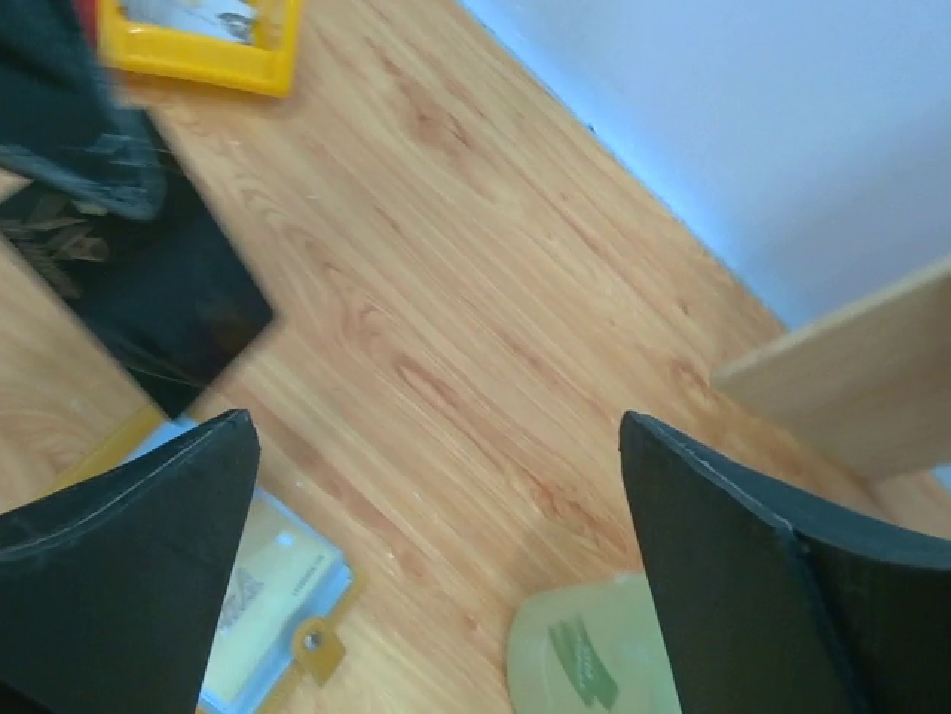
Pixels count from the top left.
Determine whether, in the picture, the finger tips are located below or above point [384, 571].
above
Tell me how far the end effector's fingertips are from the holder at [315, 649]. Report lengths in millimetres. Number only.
232
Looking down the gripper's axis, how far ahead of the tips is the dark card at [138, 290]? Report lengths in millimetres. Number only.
47
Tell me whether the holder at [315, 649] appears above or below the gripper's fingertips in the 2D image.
below
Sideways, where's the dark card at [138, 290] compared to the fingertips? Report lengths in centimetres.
left by 8.0
